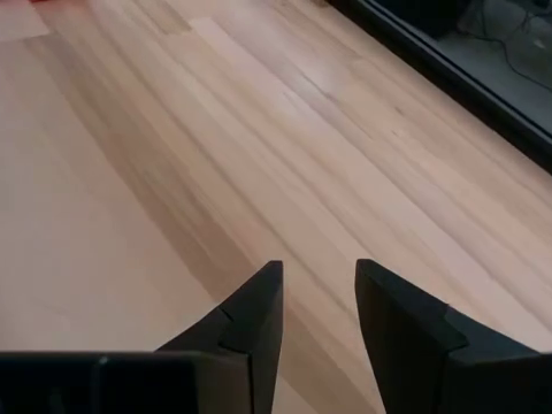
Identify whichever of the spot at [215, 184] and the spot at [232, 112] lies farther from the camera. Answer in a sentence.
When the spot at [215, 184] and the spot at [232, 112] are compared by camera distance, the farther is the spot at [232, 112].
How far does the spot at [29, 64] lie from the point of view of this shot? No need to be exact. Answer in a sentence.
From where the picture was taken, the spot at [29, 64] is about 0.25 metres away.
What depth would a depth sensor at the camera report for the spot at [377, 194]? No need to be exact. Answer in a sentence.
The spot at [377, 194] lies at roughly 0.24 metres from the camera.
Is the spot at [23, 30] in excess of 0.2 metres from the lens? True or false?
true
